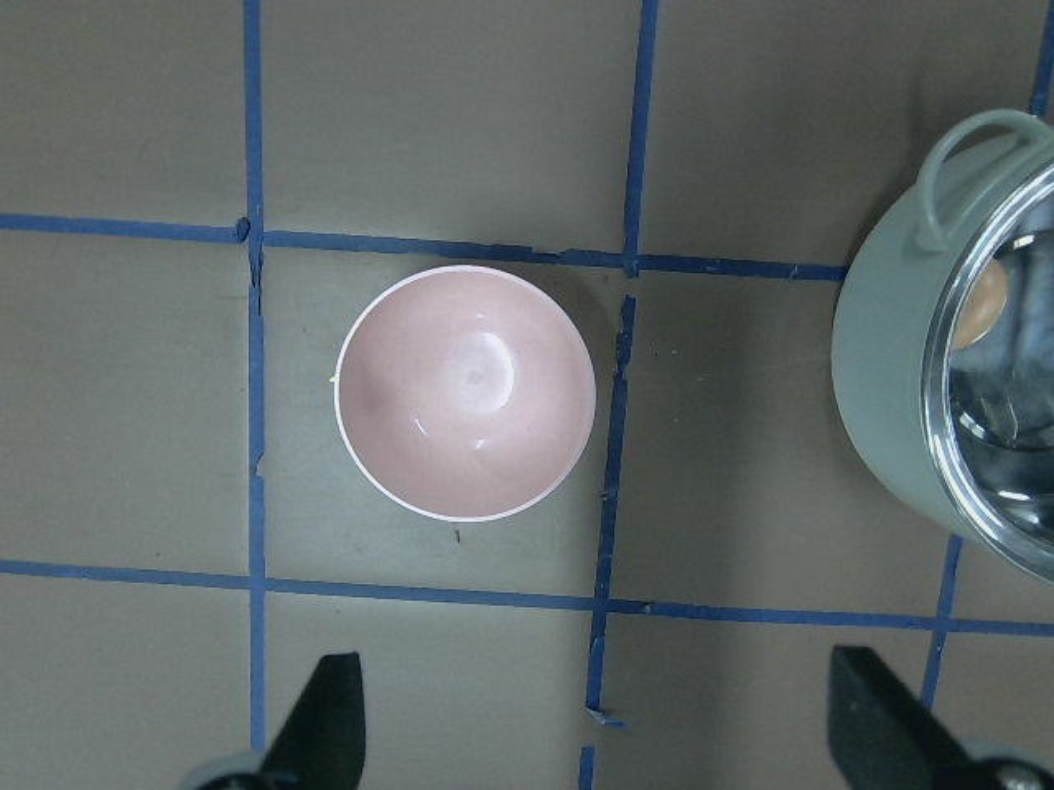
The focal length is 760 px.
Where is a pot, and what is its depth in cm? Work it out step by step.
Pixel: (881, 379)
Endpoints: (942, 137), (942, 525)
Apparent size = 525 − 137 = 388 px
Physical size ≈ 20.2 cm
Distance = focal length × physical size ÷ apparent size = 760 × 20.2 ÷ 388 = 39.6 cm
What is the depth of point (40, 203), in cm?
48.0
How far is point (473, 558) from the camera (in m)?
0.526
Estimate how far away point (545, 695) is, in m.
0.545
